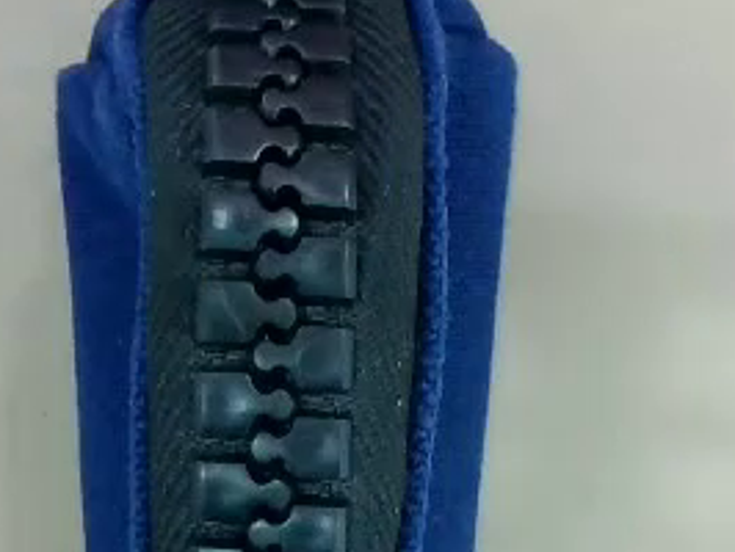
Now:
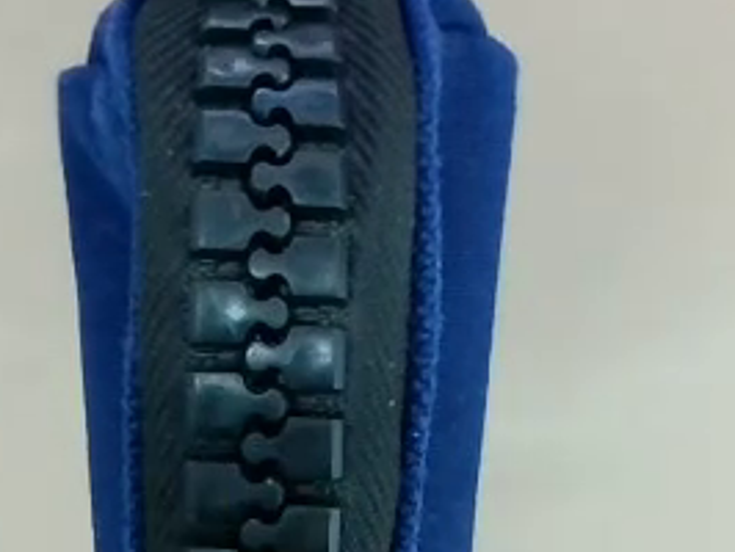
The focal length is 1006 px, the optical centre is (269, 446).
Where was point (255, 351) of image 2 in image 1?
moved
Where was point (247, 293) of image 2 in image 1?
moved
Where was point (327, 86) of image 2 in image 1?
moved
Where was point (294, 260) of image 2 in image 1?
moved
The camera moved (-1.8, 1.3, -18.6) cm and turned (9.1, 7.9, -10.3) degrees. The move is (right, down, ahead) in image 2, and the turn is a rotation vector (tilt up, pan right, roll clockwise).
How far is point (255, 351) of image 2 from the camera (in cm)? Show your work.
In image 1: it moved, so can't triangulate
Depth by eye: about 7.6 cm
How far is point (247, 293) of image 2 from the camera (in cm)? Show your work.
In image 1: it moved, so can't triangulate
Depth by eye: about 7.6 cm
